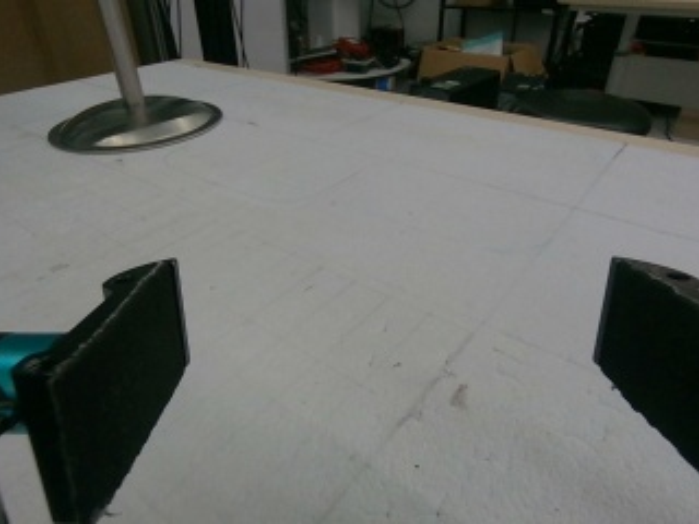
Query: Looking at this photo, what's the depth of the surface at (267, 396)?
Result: 16.5 cm
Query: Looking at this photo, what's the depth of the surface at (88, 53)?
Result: 174.7 cm
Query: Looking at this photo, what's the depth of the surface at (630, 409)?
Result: 15.9 cm
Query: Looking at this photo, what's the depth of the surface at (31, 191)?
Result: 31.1 cm
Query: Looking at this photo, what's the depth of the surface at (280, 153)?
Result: 35.7 cm
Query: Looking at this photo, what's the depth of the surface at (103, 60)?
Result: 180.0 cm
